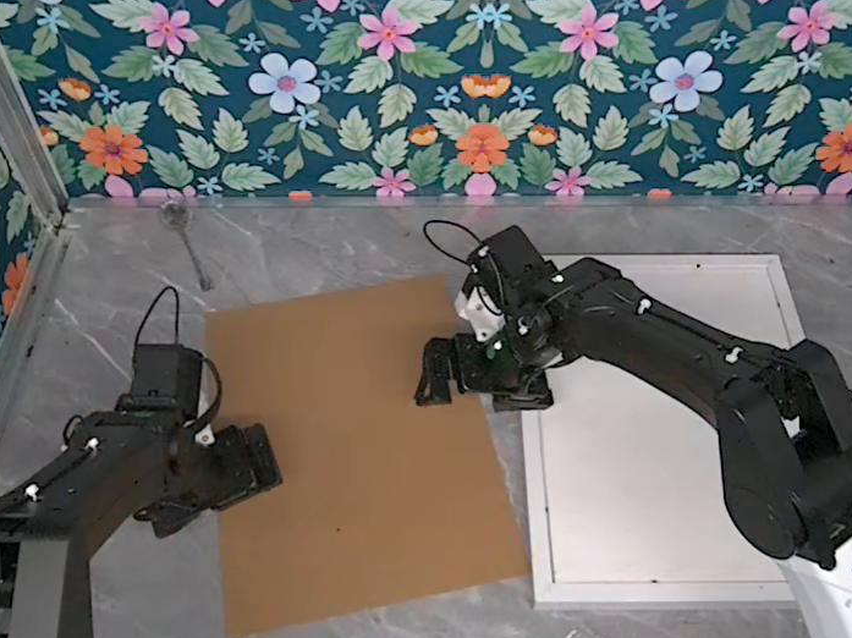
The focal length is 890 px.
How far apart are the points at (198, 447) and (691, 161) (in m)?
0.76
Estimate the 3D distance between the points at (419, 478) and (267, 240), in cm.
40.5
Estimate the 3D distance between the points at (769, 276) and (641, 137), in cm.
24.5
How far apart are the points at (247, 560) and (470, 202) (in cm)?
56.5
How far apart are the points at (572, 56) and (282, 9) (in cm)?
35.0
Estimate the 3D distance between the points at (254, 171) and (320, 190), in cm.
9.4
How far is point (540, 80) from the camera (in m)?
1.11
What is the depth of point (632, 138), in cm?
118.4
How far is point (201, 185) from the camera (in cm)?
124.0
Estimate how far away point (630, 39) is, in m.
1.07
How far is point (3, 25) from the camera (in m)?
1.05
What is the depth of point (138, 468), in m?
0.64
